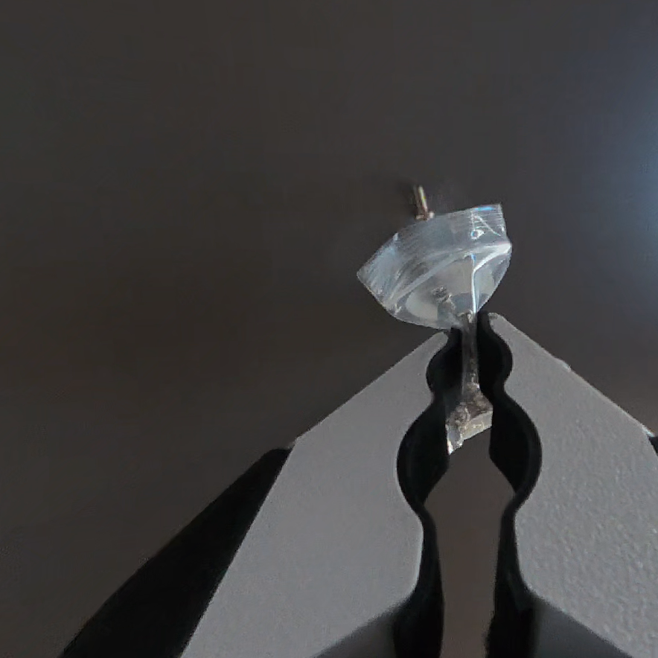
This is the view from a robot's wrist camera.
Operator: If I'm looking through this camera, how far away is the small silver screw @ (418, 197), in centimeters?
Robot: 14.0
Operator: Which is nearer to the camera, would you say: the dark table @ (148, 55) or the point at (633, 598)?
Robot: point at (633, 598)
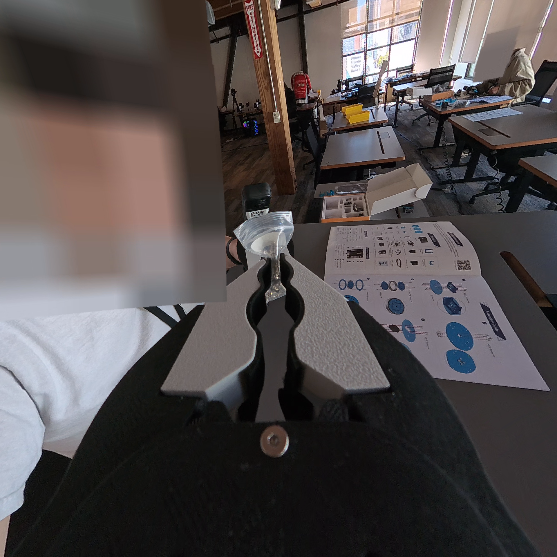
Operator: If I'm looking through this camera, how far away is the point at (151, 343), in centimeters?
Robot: 41.3
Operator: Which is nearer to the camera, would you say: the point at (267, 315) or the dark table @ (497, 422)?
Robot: dark table @ (497, 422)
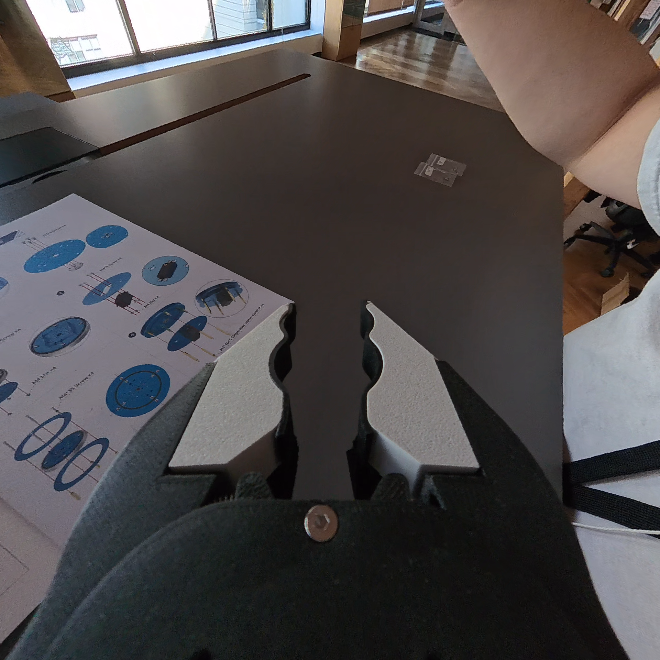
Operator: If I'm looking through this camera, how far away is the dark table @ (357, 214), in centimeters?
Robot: 35.5
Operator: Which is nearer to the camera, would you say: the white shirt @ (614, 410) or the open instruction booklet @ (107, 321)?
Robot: white shirt
